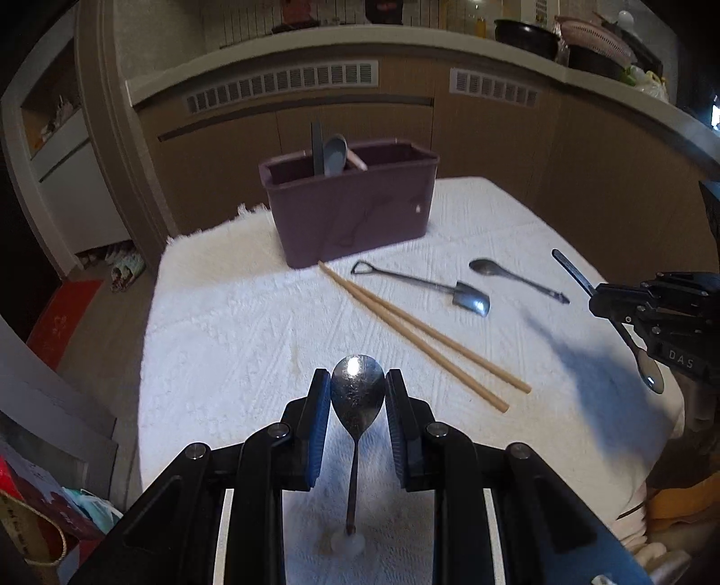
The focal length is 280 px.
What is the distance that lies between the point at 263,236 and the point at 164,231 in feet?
2.597

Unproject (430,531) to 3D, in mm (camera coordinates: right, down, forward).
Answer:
(48, 151, 136)

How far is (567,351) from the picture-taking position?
22.0 cm

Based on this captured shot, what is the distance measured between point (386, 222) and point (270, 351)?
0.184m

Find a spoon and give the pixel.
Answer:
(358, 396)

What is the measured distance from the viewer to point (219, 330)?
0.251m

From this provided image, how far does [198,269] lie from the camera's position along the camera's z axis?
314 millimetres

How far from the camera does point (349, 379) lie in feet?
0.374

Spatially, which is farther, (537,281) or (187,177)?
(187,177)

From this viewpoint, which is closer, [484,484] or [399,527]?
[484,484]

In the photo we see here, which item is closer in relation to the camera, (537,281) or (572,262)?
(537,281)

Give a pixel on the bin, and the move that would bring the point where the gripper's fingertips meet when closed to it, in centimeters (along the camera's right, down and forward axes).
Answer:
(351, 211), offset (-0.7, -13.1, 14.1)

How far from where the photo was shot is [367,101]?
60.0 cm

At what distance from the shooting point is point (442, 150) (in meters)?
0.697

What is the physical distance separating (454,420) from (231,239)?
1.143 ft

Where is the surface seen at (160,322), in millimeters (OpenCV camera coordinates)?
(-228, 19, 260)

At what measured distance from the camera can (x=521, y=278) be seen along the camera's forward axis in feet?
0.932

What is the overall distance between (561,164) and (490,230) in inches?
24.15

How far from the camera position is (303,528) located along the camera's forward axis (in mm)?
140
